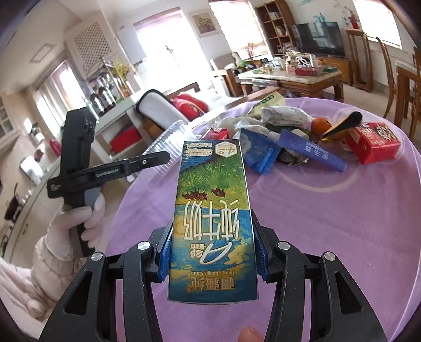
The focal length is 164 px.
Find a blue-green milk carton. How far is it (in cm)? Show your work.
Position in the image: (213, 210)
Edges: (172, 223), (251, 220)
Size in the image = √((251 - 172)² + (223 - 220)²) = 79 px
Physical size ≈ 4.8 cm
Depth = focal length × physical size / size in the image = 164 × 4.8 / 79 = 10.0 cm
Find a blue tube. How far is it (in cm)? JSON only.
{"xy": [312, 152], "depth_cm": 21.3}
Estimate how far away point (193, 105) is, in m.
1.163
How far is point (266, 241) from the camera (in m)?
0.083
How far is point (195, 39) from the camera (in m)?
2.577
